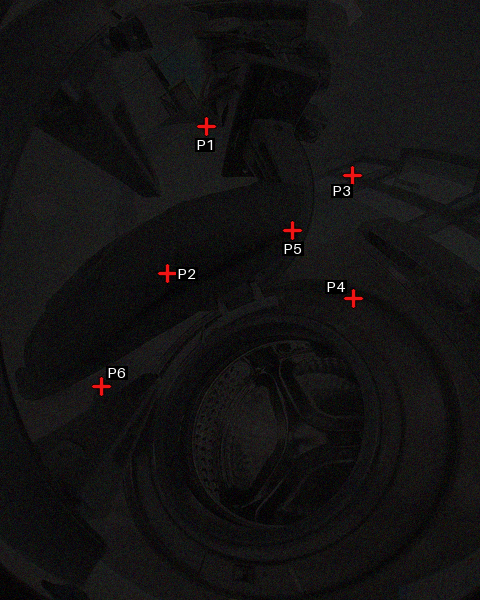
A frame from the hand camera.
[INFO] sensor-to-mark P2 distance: 9.1 centimeters
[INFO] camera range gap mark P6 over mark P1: 16.3 centimeters
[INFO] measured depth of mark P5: 9.6 centimeters
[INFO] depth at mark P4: 24.8 centimeters
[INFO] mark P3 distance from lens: 232.6 centimeters
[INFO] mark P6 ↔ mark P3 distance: 363.2 centimeters
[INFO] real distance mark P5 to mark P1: 34.7 centimeters
